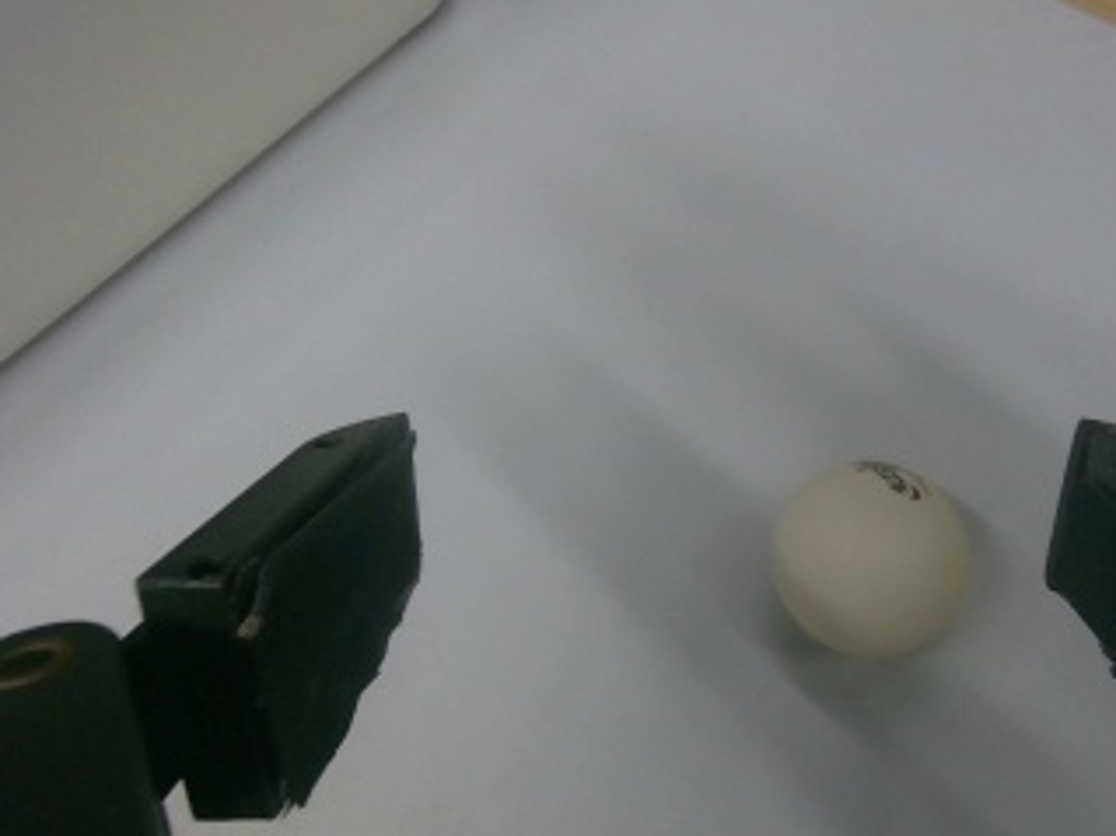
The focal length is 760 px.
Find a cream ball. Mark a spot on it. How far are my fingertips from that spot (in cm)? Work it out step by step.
Where the fingertips would meet: at (716, 459), depth ~ 11.2 cm
Cream ball: at (872, 557), depth ~ 14.3 cm
Forward = object depth - fingertip depth = 14.3 - 11.2 = 3.1 cm
Right of the fingertips ~ 3.2 cm
Down from the fingertips ~ 2.0 cm
Distance = sqrt(forward**2 + right**2 + down**2) = sqrt(3.1**2 + 3.2**2 + 2.0**2) = 4.9 cm
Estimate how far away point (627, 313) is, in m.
0.212
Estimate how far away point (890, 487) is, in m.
0.148
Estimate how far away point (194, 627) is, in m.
0.059
